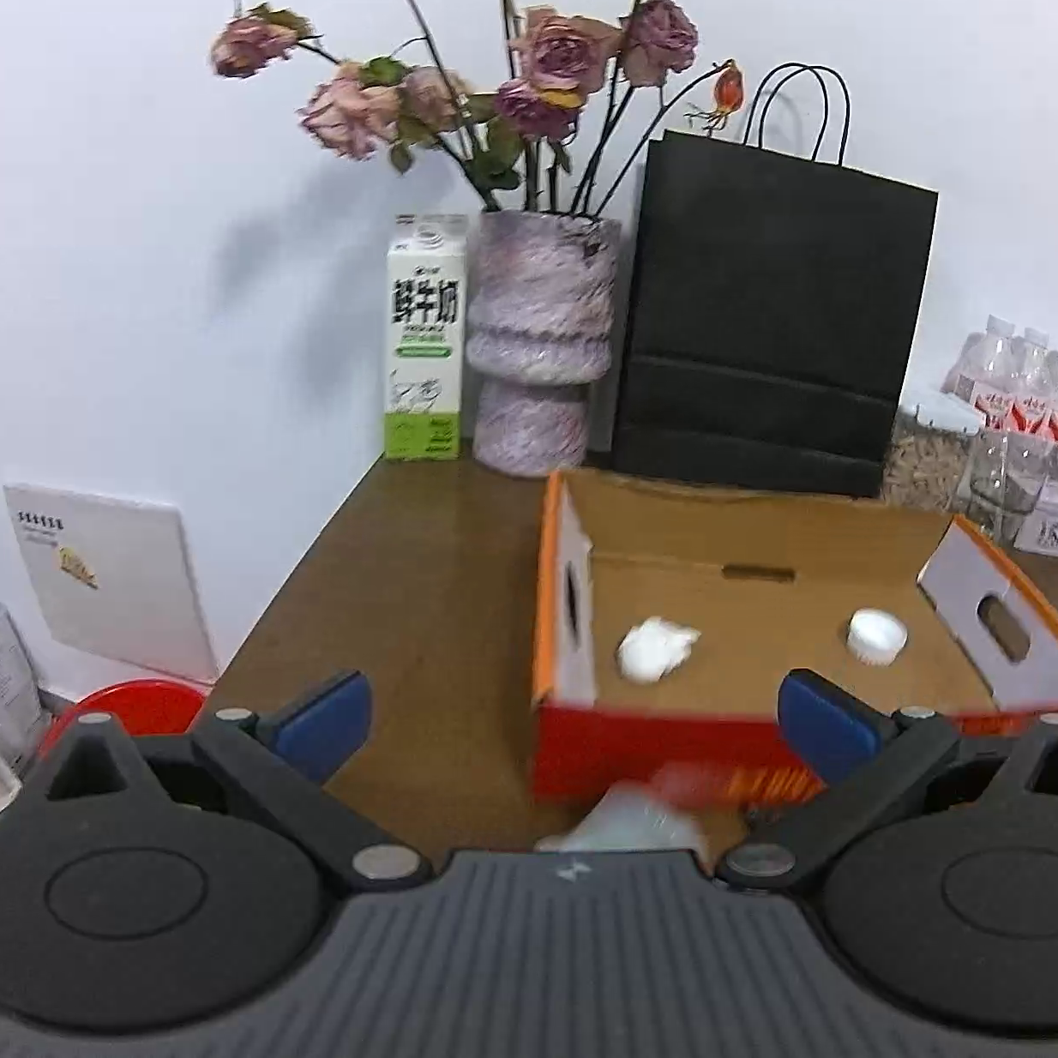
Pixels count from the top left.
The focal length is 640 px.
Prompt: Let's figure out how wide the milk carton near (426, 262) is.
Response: approx. 7.1 centimetres

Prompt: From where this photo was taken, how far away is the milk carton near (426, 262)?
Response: approx. 53.3 centimetres

